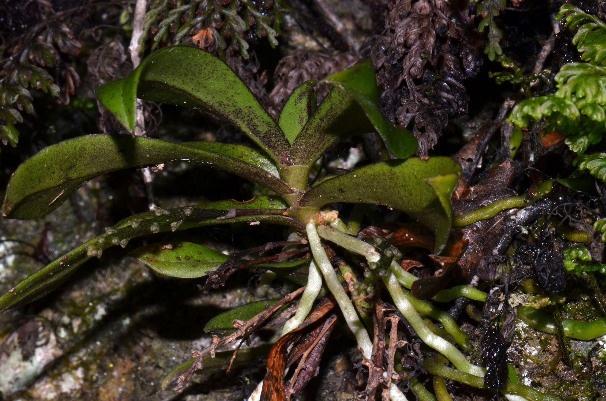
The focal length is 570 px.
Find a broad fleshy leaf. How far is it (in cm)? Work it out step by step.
Location: (195, 91)
Edge pixels: (102, 86), (288, 142)
Span in the image = √((288 − 102)² + (142 − 86)²) = 194 px
Physical span ≈ 3.9 cm
Depth = focal length × physical span / span in the image = 570 × 3.9 / 194 = 11.5 cm
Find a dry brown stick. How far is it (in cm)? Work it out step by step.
Location: (234, 336)
Edge pixels: (174, 388), (304, 286)
Span in the image = √((304 − 174)² + (388 − 286)²) = 165 px
Physical span ≈ 3.4 cm
Depth = focal length × physical span / span in the image = 570 × 3.4 / 165 = 11.7 cm
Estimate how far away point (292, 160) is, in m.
0.127
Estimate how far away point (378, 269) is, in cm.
10.9
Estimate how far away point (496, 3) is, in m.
0.122
